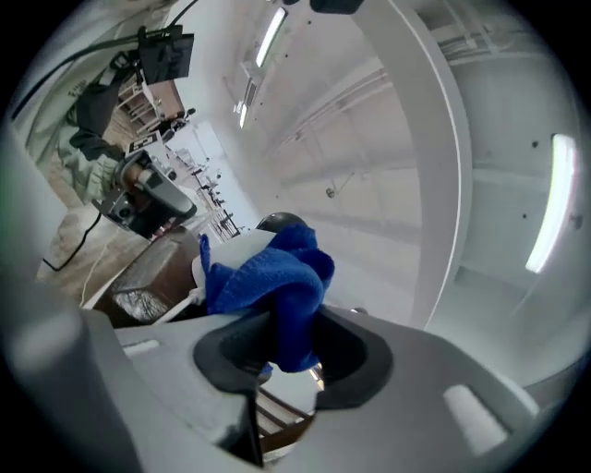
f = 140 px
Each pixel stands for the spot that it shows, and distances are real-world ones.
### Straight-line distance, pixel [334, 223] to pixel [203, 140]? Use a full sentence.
Between pixel [334, 223] and pixel [203, 140], the distance is 7.24 m.

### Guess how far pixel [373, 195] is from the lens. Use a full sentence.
Seen from the camera, pixel [373, 195] lies at a depth of 2.55 m.

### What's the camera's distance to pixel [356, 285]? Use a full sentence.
The photo places pixel [356, 285] at a depth of 4.54 m.

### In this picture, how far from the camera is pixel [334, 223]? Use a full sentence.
From where the picture was taken, pixel [334, 223] is about 4.09 m away.

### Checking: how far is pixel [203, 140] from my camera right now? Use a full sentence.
From the lens, pixel [203, 140] is about 5.34 m away.

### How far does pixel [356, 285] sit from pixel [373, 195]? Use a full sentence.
Pixel [356, 285] lies at a distance from pixel [373, 195] of about 3.34 m.

